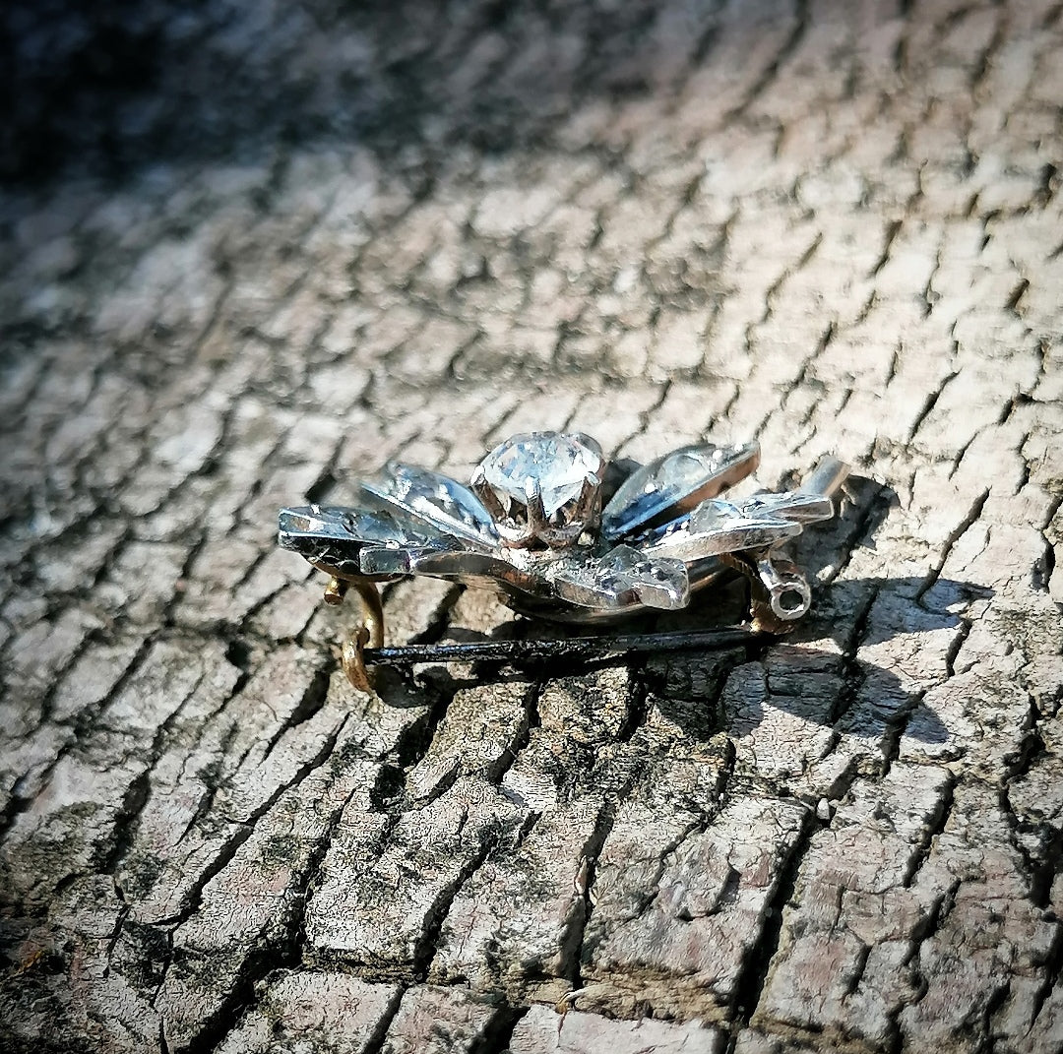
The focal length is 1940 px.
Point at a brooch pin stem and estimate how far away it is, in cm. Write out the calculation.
Pixel: (562, 648)
Edges: (361, 656), (760, 635)
Size in pixels = √((760 − 361)² + (656 − 635)²) = 400 px
Physical size ≈ 1.9 cm
Depth = focal length × physical size ÷ size in pixels = 1940 × 1.9 ÷ 400 = 9.2 cm
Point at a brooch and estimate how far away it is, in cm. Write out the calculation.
Pixel: (568, 542)
Edges: (282, 546), (832, 512)
Size in pixels = √((832 − 282)² + (546 − 512)²) = 551 px
Physical size ≈ 2.6 cm
Depth = focal length × physical size ÷ size in pixels = 1940 × 2.6 ÷ 551 = 9.2 cm
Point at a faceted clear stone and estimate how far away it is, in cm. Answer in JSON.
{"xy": [542, 466], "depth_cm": 9.3}
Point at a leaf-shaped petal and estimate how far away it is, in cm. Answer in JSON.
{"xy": [675, 485], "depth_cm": 9.5}
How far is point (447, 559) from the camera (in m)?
0.090
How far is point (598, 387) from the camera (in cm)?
10.6
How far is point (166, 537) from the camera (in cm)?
10.4
